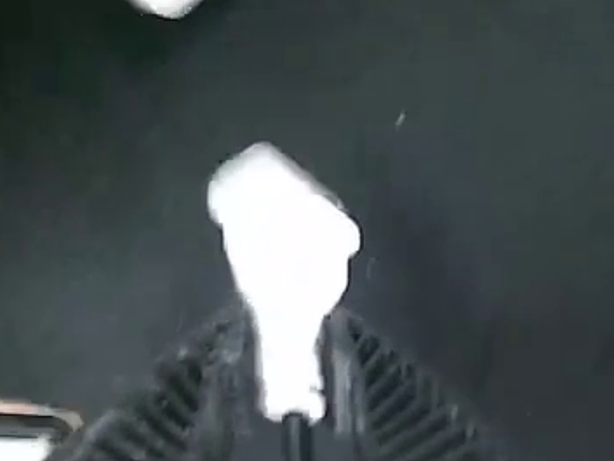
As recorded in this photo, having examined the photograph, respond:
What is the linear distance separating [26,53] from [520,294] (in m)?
0.140

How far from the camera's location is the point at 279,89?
19.3cm

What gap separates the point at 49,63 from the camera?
0.186 metres

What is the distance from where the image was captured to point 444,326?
0.707ft

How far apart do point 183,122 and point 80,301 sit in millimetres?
53

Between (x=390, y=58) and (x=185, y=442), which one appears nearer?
(x=185, y=442)

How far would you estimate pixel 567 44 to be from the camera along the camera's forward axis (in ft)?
0.645

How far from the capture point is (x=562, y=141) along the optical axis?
204 millimetres

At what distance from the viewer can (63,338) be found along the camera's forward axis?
205 millimetres

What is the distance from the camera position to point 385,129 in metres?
0.198

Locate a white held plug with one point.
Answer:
(282, 239)

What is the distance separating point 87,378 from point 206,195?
2.28 inches

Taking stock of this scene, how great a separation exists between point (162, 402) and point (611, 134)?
148 mm

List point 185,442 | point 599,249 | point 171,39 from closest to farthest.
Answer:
point 185,442
point 171,39
point 599,249

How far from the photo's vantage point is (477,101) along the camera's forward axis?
19.8 centimetres

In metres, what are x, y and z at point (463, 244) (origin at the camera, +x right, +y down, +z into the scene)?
(0.042, 0.004, 0.209)

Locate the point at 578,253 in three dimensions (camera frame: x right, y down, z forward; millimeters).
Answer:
(74, 6, 213)

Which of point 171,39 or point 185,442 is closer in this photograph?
point 185,442
